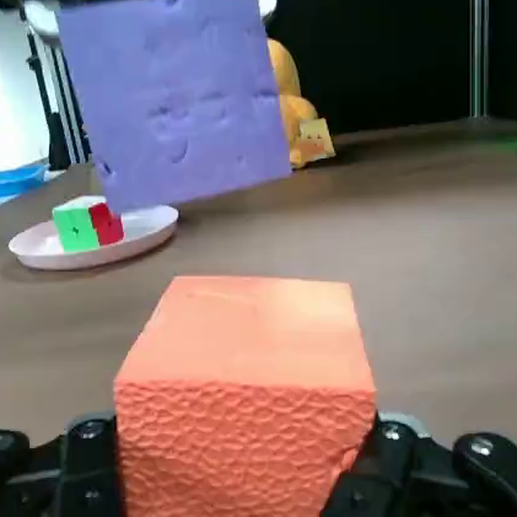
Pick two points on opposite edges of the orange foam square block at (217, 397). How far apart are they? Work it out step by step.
Physical size ~ 5.8 cm
Opposite edges: (116, 397), (373, 397)
Size in pixels = 373 - 116 = 257 px
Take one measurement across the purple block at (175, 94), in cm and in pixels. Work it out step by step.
Physical size ~ 7.3 cm
Opposite edges: (82, 114), (273, 75)
Size in pixels = sqrt((273 - 82)**2 + (114 - 75)**2) = 195 px
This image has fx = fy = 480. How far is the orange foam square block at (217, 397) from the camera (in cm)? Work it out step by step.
Distance = focal length * physical size / size in pixels = 480 * 5.8 / 257 = 10.8 cm
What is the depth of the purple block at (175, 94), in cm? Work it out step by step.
Distance = focal length * physical size / size in pixels = 480 * 7.3 / 195 = 18.0 cm
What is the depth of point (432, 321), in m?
0.305
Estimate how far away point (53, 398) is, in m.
0.267
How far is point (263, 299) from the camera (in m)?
0.146
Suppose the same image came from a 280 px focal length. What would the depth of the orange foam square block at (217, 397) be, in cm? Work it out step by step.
Distance = focal length * physical size / size in pixels = 280 * 5.8 / 257 = 6.3 cm
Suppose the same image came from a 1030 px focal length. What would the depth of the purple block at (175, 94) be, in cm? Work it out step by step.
Distance = focal length * physical size / size in pixels = 1030 * 7.3 / 195 = 38.6 cm
